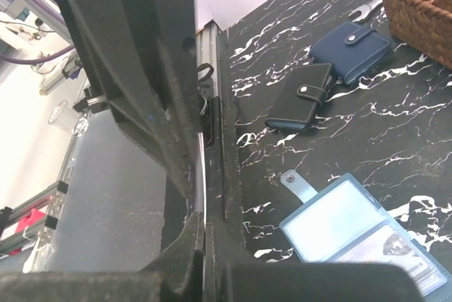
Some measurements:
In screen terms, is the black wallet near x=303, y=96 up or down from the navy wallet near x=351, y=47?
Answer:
Down
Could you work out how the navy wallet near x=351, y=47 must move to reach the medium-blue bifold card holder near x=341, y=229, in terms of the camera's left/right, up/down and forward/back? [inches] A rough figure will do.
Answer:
Left: 2 inches / down: 9 inches / back: 4 inches
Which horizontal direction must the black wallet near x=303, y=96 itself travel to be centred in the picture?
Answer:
Left
